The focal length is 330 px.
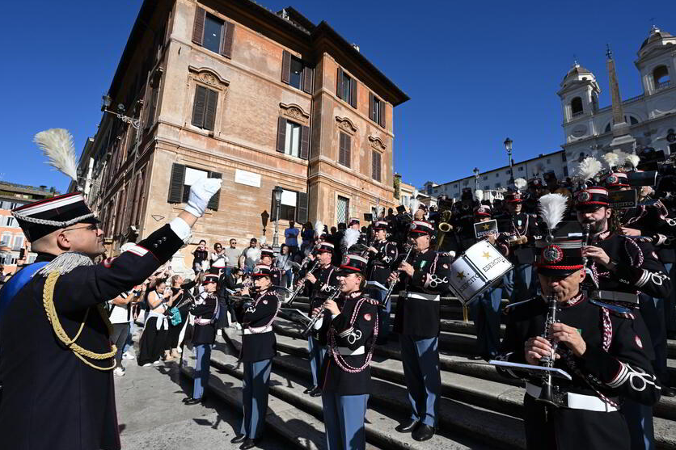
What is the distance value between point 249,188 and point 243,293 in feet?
49.2

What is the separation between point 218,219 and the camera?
18.8m

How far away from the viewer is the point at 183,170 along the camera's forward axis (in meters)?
17.8

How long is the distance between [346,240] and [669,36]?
231ft

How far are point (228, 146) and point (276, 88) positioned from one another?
5.79 meters

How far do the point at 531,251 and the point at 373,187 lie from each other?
20223 mm

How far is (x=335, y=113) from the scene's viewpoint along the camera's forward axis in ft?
77.8

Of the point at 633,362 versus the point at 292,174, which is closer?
the point at 633,362

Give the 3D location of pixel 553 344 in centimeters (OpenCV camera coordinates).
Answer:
(131, 73, 201)

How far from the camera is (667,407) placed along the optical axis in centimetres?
356

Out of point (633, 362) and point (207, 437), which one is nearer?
point (633, 362)

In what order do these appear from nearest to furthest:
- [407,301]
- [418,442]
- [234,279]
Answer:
[418,442], [407,301], [234,279]

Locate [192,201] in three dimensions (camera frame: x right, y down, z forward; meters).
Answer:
(-0.99, -0.16, 2.24)

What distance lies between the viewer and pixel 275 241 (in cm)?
1690

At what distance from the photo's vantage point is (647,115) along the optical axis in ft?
167

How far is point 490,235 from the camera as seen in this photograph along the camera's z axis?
5624 millimetres

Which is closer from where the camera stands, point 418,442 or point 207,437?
point 418,442

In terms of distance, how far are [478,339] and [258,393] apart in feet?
11.8

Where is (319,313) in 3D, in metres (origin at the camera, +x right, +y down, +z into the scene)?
(-0.23, 1.12, 4.18)

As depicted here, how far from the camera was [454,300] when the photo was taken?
767cm

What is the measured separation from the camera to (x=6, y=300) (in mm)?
2099

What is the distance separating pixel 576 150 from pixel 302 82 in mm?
56020

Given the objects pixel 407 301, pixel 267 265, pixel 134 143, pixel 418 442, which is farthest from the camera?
pixel 134 143
